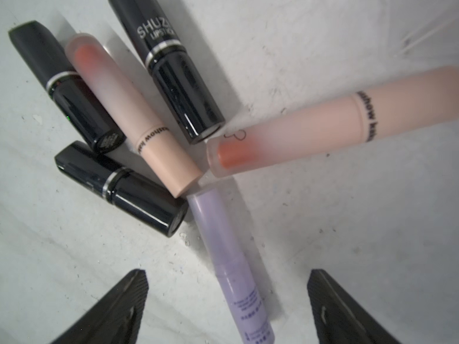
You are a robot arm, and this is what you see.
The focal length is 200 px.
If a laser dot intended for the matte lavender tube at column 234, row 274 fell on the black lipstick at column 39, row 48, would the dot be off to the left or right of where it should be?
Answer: left
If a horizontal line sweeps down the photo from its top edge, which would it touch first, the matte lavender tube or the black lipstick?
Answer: the black lipstick
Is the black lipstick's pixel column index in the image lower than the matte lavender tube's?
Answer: yes
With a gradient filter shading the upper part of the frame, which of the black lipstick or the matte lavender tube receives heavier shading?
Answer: the black lipstick
